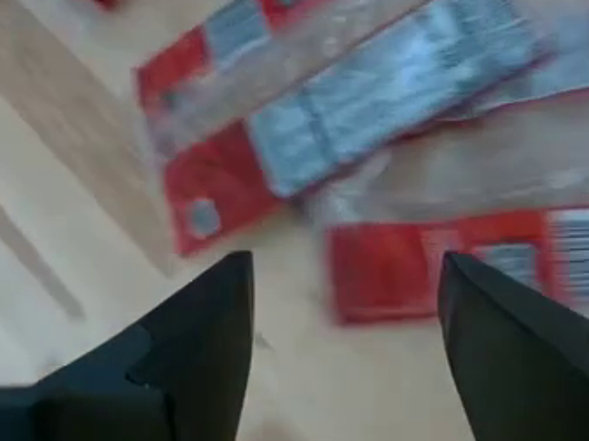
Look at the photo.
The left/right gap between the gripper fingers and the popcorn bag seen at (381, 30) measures 1.9 centimetres right.
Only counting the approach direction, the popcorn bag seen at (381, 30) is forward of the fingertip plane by 11.1 centimetres.
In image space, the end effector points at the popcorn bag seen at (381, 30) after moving up.
